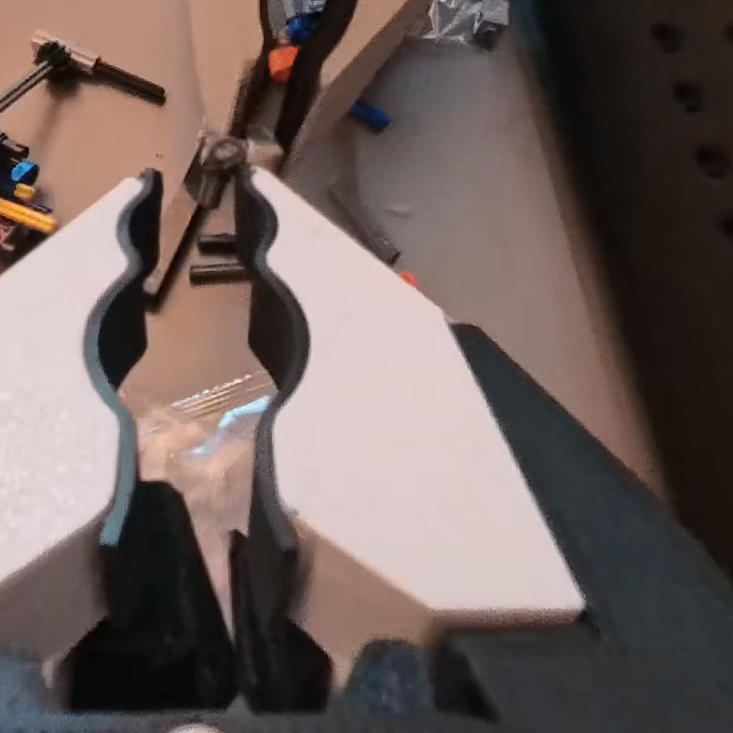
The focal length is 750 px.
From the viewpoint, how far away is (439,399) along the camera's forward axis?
89 mm

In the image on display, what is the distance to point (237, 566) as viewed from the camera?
19.4 cm

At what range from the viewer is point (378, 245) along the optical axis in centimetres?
22.4

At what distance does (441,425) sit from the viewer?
0.086 meters

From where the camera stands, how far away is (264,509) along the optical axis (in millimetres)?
81

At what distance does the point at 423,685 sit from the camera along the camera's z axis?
6.4 centimetres

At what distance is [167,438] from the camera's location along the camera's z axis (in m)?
0.201

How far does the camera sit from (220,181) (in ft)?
0.489

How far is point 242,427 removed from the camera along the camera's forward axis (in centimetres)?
20.6
